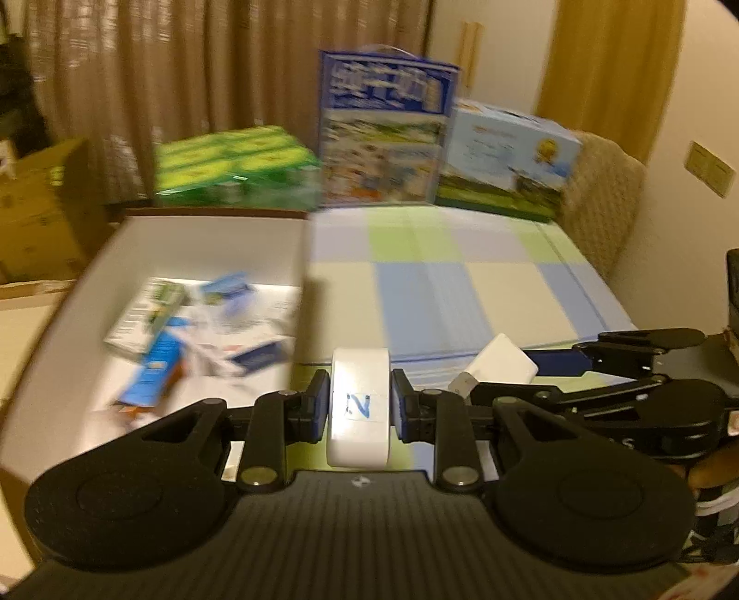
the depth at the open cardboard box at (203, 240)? 40.0 centimetres
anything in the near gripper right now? Yes, a white block marked N.
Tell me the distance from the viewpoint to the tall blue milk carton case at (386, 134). 53.1 centimetres
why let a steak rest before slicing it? Resting helps the meat hold onto its juices, so less runs out when you cut it.
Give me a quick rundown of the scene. A gripper is in front of a table with a checked cloth in pale blue, green and cream, with an open box of assorted small items on the left. Green packs and two big blue printed cartons stand toward the back, with curtains behind them. A second black gripper reaches in from the right.
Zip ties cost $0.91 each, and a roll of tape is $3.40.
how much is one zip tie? One zip tie costs $0.91.
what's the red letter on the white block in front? It's a blue N, not red.
